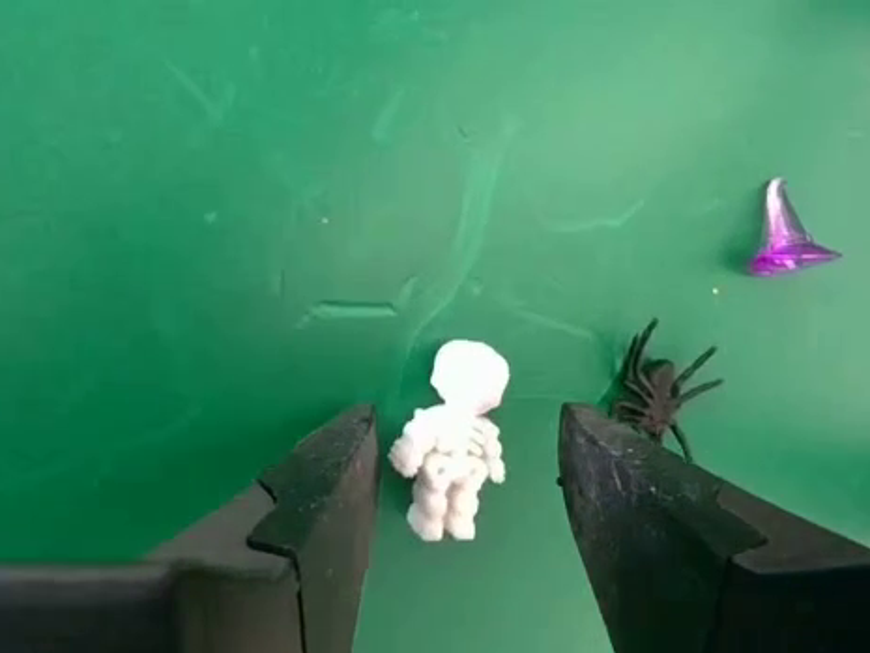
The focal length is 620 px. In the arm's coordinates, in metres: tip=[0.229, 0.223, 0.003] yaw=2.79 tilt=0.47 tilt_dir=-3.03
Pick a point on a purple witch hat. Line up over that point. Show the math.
Purple witch hat: pixel (788, 232)
Going straight down, the gripper lands at: (477, 431)
Error right in the picture ≈ 0.084 m
Error up in the picture ≈ 0.037 m
Picture right, in the arm's axes = (cos(yaw), sin(yaw)) = (cos(2.79), sin(2.79)) = (-0.939, 0.344)
Picture up, in the arm's axes = (-sin(yaw), cos(yaw)) = (-0.344, -0.939)
Move = error right * picture right + error up * picture up = 0.084 * (-0.939, 0.344) + 0.037 * (-0.344, -0.939) = (-0.092, -0.006) m
Goal = tip + move = (0.229, 0.223) + (-0.092, -0.006) = (0.137, 0.217) m
Distance to move = sqrt((-0.092)^2 + (-0.006)^2) = 0.092 m
Lined up already (within 0.02 m)? 0.092 >= 0.02, so no
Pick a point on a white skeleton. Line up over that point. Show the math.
White skeleton: pixel (451, 461)
Going straight down, the gripper lands at: (477, 431)
Error right in the picture ≈ -0.005 m
Error up in the picture ≈ -0.004 m
Picture right, in the arm's axes = (cos(yaw), sin(yaw)) = (cos(2.79), sin(2.79)) = (-0.939, 0.344)
Picture up, in the arm's axes = (-sin(yaw), cos(yaw)) = (-0.344, -0.939)
Move = error right * picture right + error up * picture up = -0.005 * (-0.939, 0.344) + (-0.004) * (-0.344, -0.939) = (0.006, 0.002) m
Goal = tip + move = (0.229, 0.223) + (0.006, 0.002) = (0.235, 0.225) m
Distance to move = sqrt(0.006^2 + 0.002^2) = 0.006 m
Lined up already (within 0.02 m)? 0.006 < 0.02, so yes
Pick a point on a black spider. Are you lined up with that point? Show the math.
Black spider: pixel (657, 397)
Going straight down, the gripper lands at: (477, 431)
Error right in the picture ≈ 0.045 m
Error up in the picture ≈ 0.002 m
Picture right, in the arm's axes = (cos(yaw), sin(yaw)) = (cos(2.79), sin(2.79)) = (-0.939, 0.344)
Picture up, in the arm's axes = (-sin(yaw), cos(yaw)) = (-0.344, -0.939)
Move = error right * picture right + error up * picture up = 0.045 * (-0.939, 0.344) + 0.002 * (-0.344, -0.939) = (-0.043, 0.014) m
Goal = tip + move = (0.229, 0.223) + (-0.043, 0.014) = (0.186, 0.237) m
Distance to move = sqrt((-0.043)^2 + 0.014^2) = 0.045 m
Lined up (within 0.02 m)? 0.045 >= 0.02, so no
